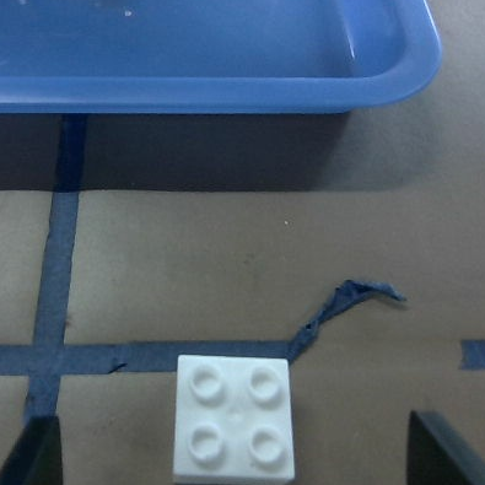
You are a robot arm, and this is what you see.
**Question:** how far away is the tray at [188, 20] from the camera in this shot
Tell me briefly.
**Answer:** Depth: 0.266 m.

**Question:** Does the end effector have to travel left to line up with the tray at [188, 20]? Return a boolean.
**Answer:** True

**Question:** Estimate the straight-line distance from the gripper tips to the white block at [233, 430]. Answer in a sentence.
**Answer:** It measures 0.005 m.

**Question:** Does the hand have to go higher or lower in its camera image to point at the tray at [188, 20]? Answer in a sentence.
**Answer:** That's a move up.

